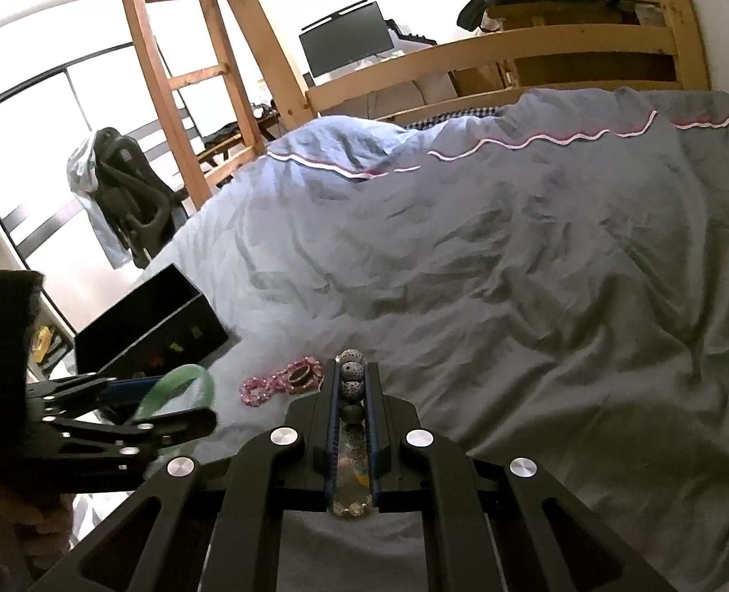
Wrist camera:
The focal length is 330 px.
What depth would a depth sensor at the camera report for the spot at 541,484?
6.0 cm.
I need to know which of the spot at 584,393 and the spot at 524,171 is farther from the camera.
The spot at 524,171.
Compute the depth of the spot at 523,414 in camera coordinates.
15.5 cm.
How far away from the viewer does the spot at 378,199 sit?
42.4 cm.
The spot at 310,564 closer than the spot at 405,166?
Yes.
